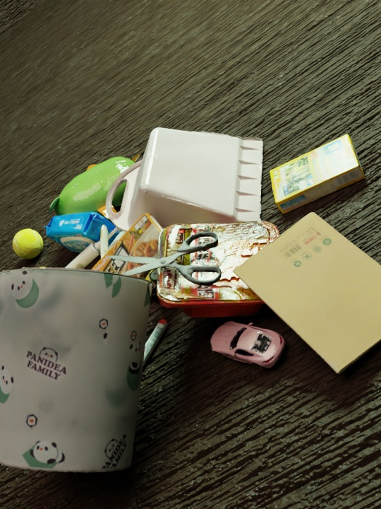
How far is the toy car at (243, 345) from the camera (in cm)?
90.8
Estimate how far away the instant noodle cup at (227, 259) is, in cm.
96.6
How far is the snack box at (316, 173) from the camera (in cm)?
104.6
